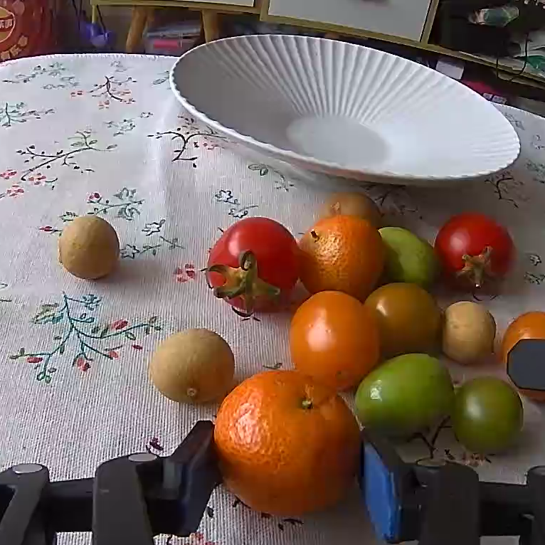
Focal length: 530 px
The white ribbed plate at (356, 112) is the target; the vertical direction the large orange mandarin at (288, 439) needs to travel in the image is up.
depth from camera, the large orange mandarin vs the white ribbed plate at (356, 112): closer
